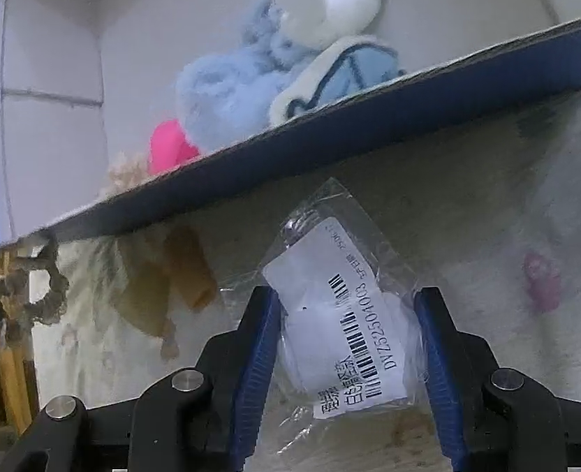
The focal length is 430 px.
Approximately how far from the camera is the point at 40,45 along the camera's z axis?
277 mm

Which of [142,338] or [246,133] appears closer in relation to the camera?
[246,133]

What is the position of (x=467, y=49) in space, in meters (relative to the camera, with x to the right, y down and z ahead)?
(0.080, -0.085, 0.172)

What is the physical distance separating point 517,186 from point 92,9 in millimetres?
374

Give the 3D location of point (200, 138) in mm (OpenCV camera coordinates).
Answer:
(-40, -41, 181)

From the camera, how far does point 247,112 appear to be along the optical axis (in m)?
0.178

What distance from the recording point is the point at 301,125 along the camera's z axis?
10.0cm

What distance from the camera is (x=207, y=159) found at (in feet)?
0.370

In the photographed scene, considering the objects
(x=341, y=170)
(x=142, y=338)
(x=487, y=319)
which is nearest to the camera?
(x=487, y=319)

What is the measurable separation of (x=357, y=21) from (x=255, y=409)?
0.158m

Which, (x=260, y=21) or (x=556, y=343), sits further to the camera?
(x=260, y=21)

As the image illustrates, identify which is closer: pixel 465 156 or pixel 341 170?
pixel 465 156

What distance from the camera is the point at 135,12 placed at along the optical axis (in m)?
0.298

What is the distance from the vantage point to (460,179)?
173 millimetres

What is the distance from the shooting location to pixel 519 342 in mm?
148

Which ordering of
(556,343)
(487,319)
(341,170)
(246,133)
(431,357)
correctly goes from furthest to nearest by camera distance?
1. (341,170)
2. (246,133)
3. (487,319)
4. (556,343)
5. (431,357)

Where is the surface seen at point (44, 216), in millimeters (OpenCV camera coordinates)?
(-176, -10, 270)

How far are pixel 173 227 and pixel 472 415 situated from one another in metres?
0.234

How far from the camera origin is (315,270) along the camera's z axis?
122mm

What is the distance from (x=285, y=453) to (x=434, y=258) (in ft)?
0.406

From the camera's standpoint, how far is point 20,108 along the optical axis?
26.1 cm

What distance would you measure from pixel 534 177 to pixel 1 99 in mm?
331

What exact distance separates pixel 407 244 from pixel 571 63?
108mm
